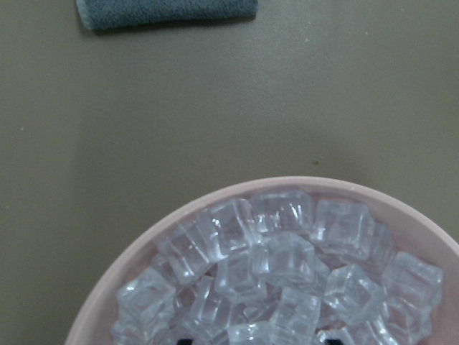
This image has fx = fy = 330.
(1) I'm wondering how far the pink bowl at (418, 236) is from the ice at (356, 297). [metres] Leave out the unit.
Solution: 0.049
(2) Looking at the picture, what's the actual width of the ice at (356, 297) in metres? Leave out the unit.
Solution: 0.032
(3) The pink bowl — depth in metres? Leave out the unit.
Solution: 0.179
